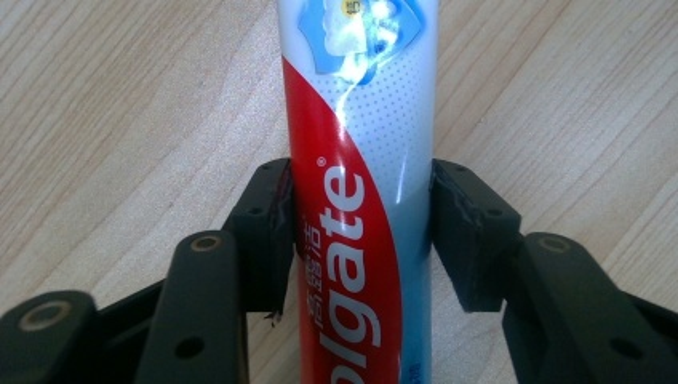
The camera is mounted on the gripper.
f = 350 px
Query: What's the depth of the surface at [250, 224] in this frame? No need to be exact.
Result: around 7 centimetres
Query: How far is the surface at [451, 194] from me, looking through this camera? No need to be exact.
Result: around 8 centimetres
Query: What's the distance to the surface at [563, 197] from the camera position? No need to be exact.
Result: around 12 centimetres
Query: Given the surface at [402, 80] and the surface at [160, 64], return the one farther from the camera.
Result: the surface at [160, 64]
Query: Camera-to-surface at [520, 340] range? No need to be exact.
Result: around 7 centimetres
Query: Are the camera and the surface at [280, 356] more than 20 centimetres apart?
Result: no
